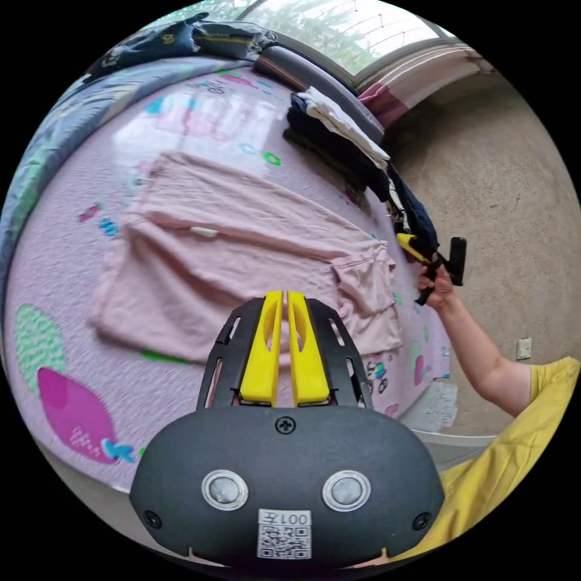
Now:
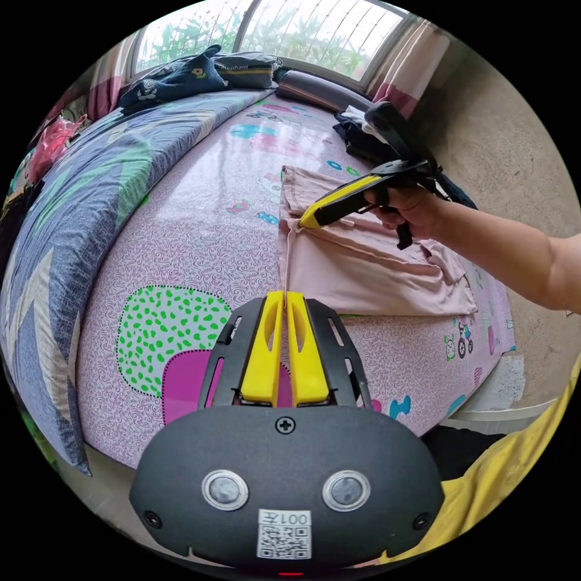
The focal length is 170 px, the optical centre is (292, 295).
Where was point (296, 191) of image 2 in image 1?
[156, 186]
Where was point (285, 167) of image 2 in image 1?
[162, 153]
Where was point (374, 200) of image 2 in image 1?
moved
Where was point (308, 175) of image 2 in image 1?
[190, 162]
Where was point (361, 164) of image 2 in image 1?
[295, 152]
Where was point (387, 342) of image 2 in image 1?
hidden
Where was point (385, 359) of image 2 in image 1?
hidden
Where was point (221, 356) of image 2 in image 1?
on the gripper
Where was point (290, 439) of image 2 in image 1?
on the gripper
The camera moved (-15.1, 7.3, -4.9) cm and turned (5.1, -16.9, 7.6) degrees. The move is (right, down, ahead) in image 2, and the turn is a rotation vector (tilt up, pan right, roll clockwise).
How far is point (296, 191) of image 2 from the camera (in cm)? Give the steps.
Match in image 1: (156, 186)
Lens distortion: too large to triangulate
Depth by eye ~ 26.3 cm
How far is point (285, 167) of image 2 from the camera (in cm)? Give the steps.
Match in image 1: (162, 153)
Lens distortion: too large to triangulate
Depth by eye ~ 27.0 cm
